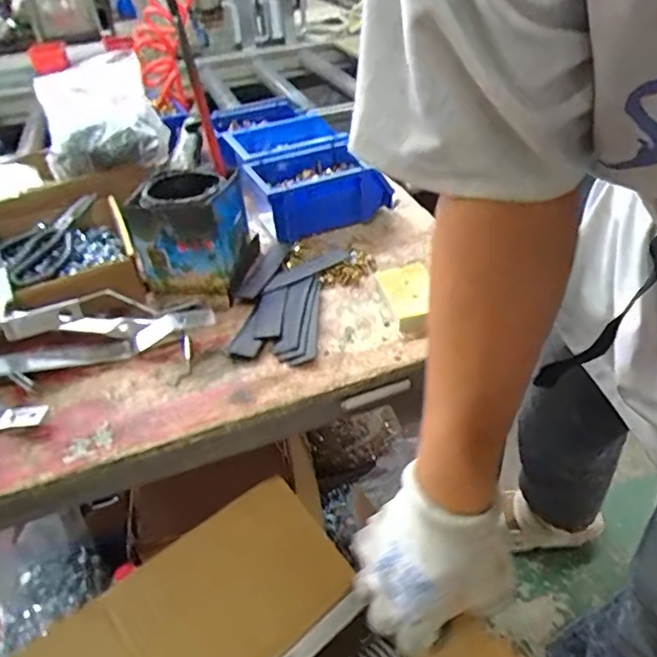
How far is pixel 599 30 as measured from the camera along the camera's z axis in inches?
9.37

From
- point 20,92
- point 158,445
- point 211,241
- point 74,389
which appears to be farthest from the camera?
point 20,92

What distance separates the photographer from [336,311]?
549mm

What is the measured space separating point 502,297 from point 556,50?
0.494 feet

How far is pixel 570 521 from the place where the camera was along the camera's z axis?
100.8 cm

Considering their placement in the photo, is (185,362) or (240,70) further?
(240,70)

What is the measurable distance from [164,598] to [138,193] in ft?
1.29

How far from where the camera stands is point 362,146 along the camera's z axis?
346 mm

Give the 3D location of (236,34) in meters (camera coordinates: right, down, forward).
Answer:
(-0.268, -0.861, 1.629)

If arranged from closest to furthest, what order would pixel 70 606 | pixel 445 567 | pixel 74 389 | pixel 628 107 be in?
1. pixel 628 107
2. pixel 445 567
3. pixel 74 389
4. pixel 70 606

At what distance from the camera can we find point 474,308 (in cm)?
35.8

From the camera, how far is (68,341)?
0.53 meters

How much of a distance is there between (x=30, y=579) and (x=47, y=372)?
0.48 meters

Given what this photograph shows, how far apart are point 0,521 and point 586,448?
67.2 centimetres

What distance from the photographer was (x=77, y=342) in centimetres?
52.5

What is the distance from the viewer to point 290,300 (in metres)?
0.55

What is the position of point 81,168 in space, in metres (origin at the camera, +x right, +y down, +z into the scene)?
(-0.306, -0.198, 0.689)

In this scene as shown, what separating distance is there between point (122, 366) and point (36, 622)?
0.47 meters

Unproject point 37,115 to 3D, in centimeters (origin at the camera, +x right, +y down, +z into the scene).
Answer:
(-84.2, -61.6, 161.1)

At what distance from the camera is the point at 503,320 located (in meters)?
0.36

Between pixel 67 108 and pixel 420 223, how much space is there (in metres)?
0.55

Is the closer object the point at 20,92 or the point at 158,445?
the point at 158,445

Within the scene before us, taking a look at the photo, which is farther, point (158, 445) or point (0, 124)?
point (0, 124)
